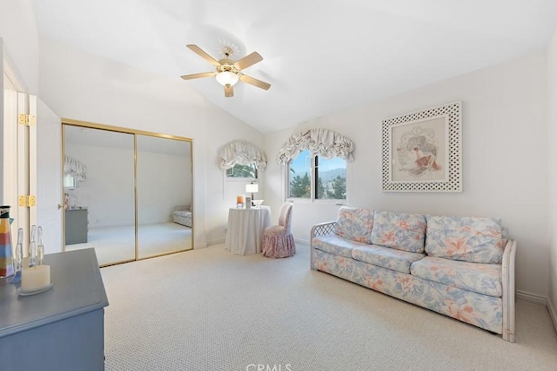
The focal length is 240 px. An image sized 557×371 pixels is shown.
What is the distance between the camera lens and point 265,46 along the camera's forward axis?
3.03 metres

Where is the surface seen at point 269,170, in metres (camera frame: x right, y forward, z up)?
(-0.21, 5.50, 0.34)

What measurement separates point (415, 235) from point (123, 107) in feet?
15.1

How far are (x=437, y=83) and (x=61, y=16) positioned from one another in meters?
4.74

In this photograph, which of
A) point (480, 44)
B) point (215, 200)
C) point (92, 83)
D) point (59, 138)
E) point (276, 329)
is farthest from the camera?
point (215, 200)

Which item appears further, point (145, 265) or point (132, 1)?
point (145, 265)

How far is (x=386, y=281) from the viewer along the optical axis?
2557 millimetres

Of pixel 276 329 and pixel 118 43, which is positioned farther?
pixel 118 43

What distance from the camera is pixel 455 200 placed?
2.91 meters

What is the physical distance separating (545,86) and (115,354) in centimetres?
444

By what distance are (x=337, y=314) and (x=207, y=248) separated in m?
3.03

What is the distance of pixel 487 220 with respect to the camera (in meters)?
2.36

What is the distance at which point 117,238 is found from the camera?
153 inches

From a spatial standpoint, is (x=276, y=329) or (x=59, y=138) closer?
(x=276, y=329)

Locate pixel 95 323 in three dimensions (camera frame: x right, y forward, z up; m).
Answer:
(-0.72, 0.95, -0.54)

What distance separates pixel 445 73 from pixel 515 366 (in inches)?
114

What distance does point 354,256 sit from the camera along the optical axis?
9.33ft

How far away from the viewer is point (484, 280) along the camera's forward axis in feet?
6.34

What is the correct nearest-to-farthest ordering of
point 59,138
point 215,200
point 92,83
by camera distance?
1. point 59,138
2. point 92,83
3. point 215,200

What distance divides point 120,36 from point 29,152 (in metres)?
1.99

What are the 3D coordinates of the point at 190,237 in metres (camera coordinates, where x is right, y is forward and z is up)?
(-1.67, 4.55, -0.99)

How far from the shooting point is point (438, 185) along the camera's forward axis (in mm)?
3010

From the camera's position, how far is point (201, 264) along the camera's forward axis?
3662mm
